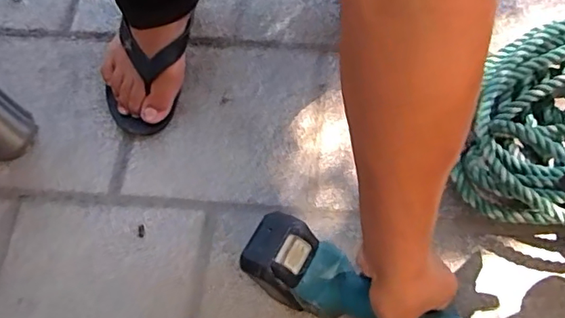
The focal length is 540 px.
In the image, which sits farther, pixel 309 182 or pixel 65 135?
pixel 65 135

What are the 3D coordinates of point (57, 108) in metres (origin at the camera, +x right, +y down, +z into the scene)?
(-0.308, -0.066, 0.794)

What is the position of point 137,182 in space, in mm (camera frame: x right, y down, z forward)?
(-186, 33, 728)

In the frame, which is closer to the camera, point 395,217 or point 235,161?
point 395,217

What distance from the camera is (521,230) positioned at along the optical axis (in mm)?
641

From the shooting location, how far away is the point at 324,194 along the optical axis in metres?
0.692

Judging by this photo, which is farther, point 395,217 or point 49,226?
point 49,226

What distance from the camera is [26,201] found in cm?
73.2

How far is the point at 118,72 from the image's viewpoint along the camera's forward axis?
30.15 inches

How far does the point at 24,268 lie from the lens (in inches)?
27.09

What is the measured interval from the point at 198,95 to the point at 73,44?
0.208 metres

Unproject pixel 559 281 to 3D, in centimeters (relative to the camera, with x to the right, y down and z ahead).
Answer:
(33.2, 14.6, 60.1)

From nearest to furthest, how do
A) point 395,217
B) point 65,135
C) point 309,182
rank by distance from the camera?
point 395,217 → point 309,182 → point 65,135

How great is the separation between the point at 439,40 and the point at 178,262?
0.489 meters

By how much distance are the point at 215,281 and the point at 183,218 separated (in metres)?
0.092

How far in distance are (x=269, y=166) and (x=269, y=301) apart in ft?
0.583

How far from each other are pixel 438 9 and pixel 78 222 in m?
0.583

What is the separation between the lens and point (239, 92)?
2.523 ft

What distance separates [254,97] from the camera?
0.762 metres

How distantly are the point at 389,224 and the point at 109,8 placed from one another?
63.7 cm

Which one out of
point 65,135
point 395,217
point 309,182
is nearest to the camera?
point 395,217

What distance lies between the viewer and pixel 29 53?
840mm

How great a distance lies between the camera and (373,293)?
18.79 inches
